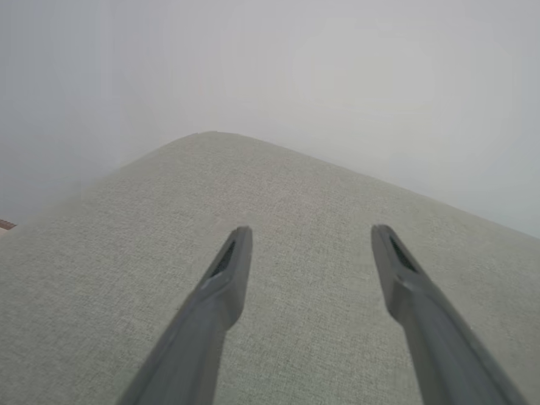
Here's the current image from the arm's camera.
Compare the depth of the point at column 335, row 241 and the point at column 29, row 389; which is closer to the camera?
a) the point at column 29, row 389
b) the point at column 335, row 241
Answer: a) the point at column 29, row 389
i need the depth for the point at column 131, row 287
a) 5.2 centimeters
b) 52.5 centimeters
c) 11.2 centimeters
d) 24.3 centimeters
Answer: d) 24.3 centimeters
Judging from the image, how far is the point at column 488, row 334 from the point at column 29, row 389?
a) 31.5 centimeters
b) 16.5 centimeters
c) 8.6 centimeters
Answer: a) 31.5 centimeters
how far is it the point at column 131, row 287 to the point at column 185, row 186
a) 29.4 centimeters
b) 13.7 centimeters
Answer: b) 13.7 centimeters
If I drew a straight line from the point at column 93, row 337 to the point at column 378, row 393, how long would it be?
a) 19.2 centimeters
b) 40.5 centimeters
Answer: a) 19.2 centimeters
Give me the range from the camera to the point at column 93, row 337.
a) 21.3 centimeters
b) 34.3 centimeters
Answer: a) 21.3 centimeters
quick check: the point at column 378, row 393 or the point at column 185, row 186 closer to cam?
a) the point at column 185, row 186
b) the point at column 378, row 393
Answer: b) the point at column 378, row 393
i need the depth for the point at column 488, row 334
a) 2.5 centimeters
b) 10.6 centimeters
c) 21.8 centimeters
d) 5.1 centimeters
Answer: c) 21.8 centimeters
